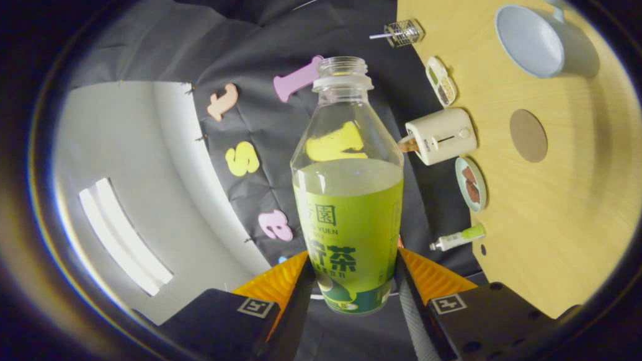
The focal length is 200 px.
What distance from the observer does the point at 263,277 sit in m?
0.10

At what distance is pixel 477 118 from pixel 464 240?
0.54 m

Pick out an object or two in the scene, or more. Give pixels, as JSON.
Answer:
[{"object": "table", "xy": [572, 238]}]

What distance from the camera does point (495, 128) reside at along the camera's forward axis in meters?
0.34

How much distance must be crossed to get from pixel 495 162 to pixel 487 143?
6.9 cm

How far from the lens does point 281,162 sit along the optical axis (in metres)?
0.96

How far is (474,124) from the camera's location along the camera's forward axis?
1.469ft

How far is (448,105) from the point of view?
542 millimetres

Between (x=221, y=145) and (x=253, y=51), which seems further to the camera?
(x=221, y=145)

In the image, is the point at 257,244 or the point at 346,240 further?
the point at 257,244

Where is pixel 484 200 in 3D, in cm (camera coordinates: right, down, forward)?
(53.2, 9.0, 49.6)

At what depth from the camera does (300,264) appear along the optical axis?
115 millimetres

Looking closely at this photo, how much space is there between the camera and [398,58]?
598 millimetres

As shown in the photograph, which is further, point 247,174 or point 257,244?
point 257,244

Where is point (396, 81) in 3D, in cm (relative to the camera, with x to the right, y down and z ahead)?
(27.8, -43.8, 63.9)

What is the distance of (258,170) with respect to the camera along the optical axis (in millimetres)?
1026

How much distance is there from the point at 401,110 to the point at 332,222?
73.6 centimetres

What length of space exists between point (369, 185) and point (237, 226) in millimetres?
1382
